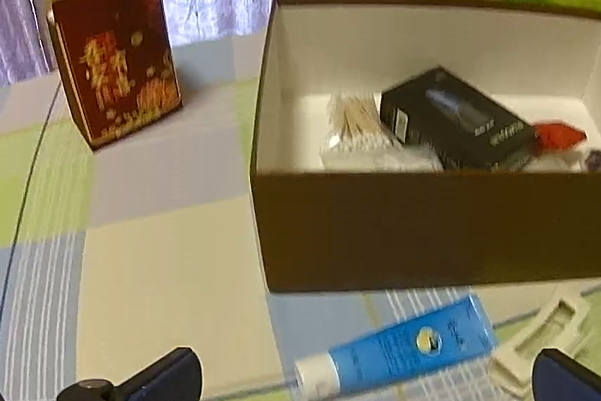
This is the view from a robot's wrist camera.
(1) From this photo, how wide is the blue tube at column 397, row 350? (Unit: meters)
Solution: ~0.04 meters
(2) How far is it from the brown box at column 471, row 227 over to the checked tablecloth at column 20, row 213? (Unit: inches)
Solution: ~15 inches
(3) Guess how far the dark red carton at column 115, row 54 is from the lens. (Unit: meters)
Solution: ~0.40 meters
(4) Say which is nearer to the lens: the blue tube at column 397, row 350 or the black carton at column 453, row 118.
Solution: the blue tube
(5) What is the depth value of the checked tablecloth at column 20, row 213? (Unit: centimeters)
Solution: ~41 centimeters
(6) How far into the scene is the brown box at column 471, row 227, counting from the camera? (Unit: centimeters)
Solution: ~33 centimeters
